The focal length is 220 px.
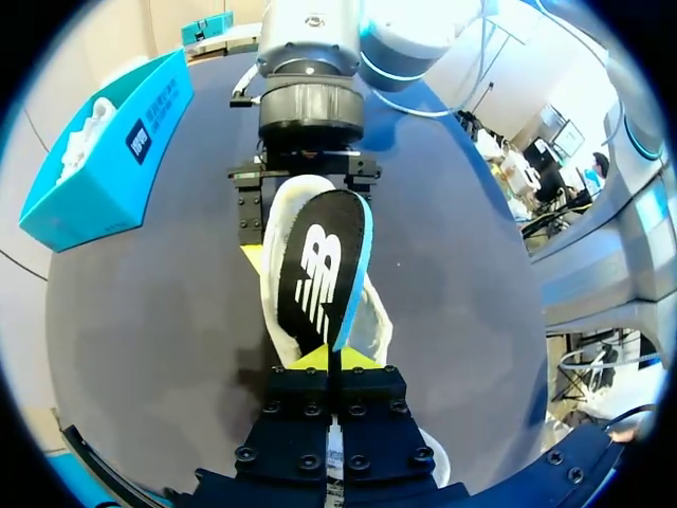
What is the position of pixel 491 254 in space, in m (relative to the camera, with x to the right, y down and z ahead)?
(0.247, -0.008, 0.295)

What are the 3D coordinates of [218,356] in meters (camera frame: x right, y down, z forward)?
(-0.123, 0.101, 0.195)

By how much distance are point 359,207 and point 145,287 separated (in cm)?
27.0

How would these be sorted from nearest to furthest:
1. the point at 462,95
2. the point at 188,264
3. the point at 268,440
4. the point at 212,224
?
the point at 268,440 < the point at 188,264 < the point at 212,224 < the point at 462,95

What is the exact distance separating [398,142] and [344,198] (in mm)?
308

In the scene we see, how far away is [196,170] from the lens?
0.867ft

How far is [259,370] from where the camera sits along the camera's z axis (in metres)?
0.20

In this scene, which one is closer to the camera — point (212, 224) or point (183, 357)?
point (183, 357)

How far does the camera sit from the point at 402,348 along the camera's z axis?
227mm

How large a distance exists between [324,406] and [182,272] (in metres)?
0.23

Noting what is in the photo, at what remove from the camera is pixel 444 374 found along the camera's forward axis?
0.22 metres

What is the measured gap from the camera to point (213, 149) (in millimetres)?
282

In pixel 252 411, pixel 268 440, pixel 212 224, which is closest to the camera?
pixel 268 440

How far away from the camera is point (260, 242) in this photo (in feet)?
0.60

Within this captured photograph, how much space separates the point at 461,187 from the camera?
333 mm

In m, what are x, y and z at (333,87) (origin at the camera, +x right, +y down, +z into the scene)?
(-0.001, -0.094, 0.096)

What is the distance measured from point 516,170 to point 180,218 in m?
2.40

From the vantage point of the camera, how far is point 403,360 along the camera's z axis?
0.22 m

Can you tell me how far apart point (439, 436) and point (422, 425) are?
0.04 metres

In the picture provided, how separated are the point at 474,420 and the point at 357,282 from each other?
29.7 centimetres

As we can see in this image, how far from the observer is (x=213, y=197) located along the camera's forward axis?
254 millimetres

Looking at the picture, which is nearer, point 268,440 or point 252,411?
point 268,440

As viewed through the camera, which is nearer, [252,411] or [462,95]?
[252,411]
